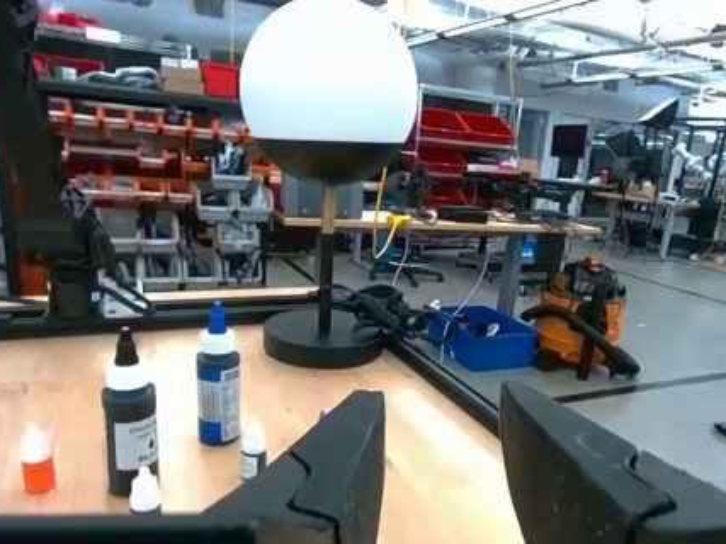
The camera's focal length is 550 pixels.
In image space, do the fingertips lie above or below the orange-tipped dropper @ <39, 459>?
In the photo, the fingertips are above the orange-tipped dropper @ <39, 459>.

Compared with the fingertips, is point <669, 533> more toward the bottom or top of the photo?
Point <669, 533> is nearer the bottom of the photo than the fingertips.

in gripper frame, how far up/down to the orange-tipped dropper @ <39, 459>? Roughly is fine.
Move the gripper 18 centimeters down.

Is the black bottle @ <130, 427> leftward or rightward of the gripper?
The answer is left.

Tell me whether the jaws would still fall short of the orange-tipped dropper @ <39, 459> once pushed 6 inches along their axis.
yes

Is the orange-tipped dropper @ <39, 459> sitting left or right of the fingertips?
Left, as far as I can tell.

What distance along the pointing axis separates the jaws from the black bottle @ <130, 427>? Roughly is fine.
23 centimeters forward.

